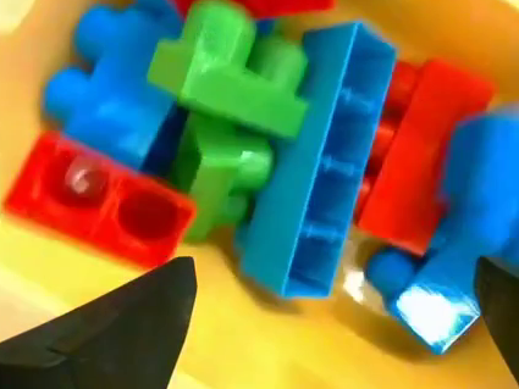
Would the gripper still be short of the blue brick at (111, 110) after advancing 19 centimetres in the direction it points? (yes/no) No
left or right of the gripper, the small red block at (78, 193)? Left
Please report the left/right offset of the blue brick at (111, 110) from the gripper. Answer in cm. Left 9.3 centimetres
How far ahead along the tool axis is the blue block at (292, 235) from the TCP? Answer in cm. 6.6 centimetres
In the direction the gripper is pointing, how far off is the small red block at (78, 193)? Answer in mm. 58 millimetres
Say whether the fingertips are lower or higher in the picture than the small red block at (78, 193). Lower
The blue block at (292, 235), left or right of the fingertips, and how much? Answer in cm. Left 1.5 centimetres
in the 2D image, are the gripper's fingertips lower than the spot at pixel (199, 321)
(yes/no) No
